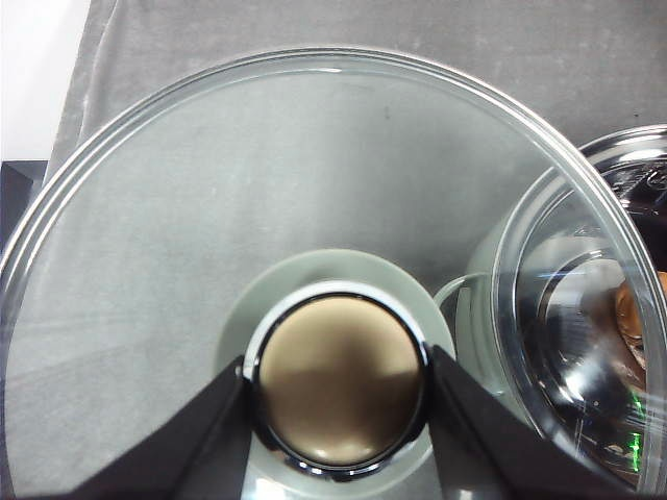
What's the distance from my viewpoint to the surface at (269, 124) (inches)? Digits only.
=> 19.6
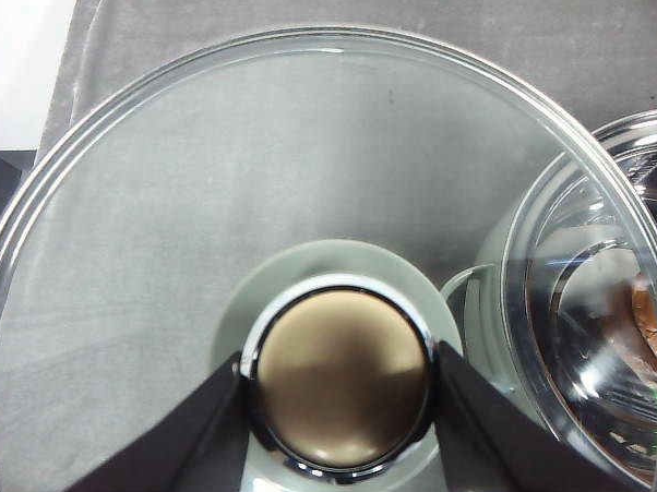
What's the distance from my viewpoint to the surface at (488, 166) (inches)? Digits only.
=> 17.7
